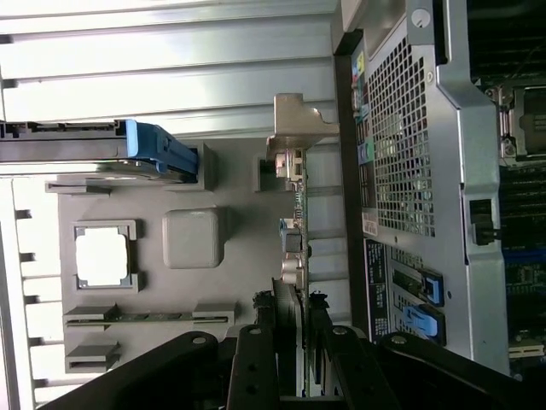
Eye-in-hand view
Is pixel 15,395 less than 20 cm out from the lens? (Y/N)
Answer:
N
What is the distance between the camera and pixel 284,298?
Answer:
It's 14.5 cm away.
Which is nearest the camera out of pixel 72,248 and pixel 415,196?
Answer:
Closer: pixel 415,196
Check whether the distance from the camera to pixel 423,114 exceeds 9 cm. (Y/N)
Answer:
Y
